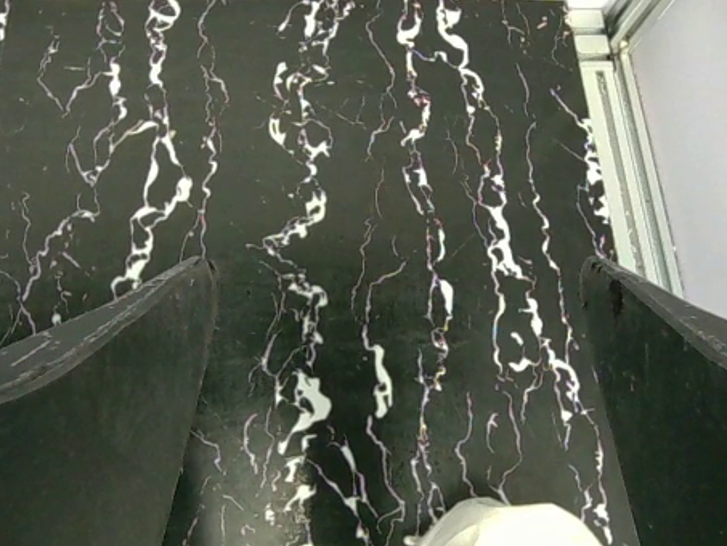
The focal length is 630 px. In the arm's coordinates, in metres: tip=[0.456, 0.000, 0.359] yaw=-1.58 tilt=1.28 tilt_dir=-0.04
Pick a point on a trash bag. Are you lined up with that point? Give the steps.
Trash bag: at (485, 535)
Spot straight below the gripper: (355, 404)
Offset right in the image ≈ 0.074 m
Offset up in the image ≈ -0.079 m
Image right, in the arm's axes = (cos(yaw), sin(yaw)) = (cos(-1.58), sin(-1.58)) = (-0.009, -1.000)
Image up, in the arm's axes = (-sin(yaw), cos(yaw)) = (1.000, -0.009)
Move = offset right × image right + offset up × image up = 0.074 × (-0.009, -1.000) + (-0.079) × (1.000, -0.009) = (-0.080, -0.073) m
Target = tip + move = (0.456, 0.000) + (-0.080, -0.073) = (0.376, -0.073) m
Length of the move = √((-0.080)² + (-0.073)²) = 0.108 m
Lined up (within 0.02 m)? 0.108 ≥ 0.02, so no
